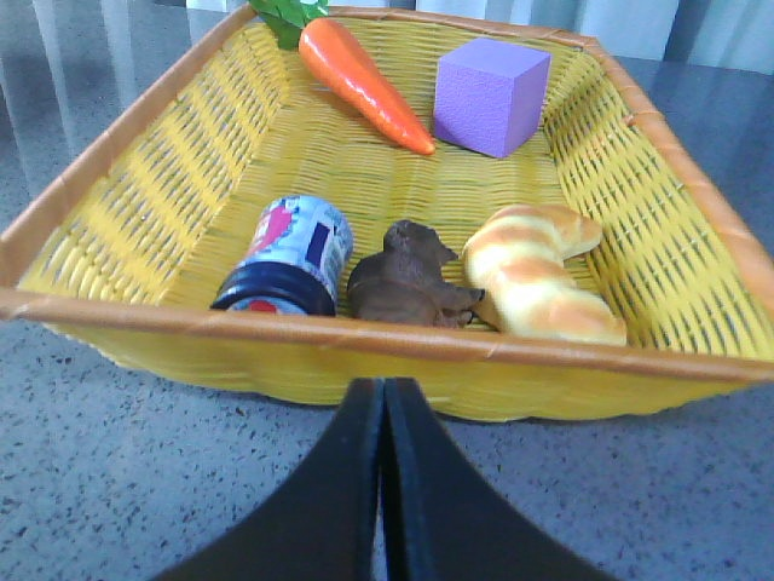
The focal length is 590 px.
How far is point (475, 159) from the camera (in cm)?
42.7
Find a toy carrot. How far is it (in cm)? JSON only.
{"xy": [331, 53], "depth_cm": 43.3}
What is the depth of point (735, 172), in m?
0.458
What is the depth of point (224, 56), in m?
0.393
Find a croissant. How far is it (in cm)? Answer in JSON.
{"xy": [514, 257], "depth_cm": 27.6}
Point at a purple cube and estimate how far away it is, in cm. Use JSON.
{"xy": [492, 81], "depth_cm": 39.7}
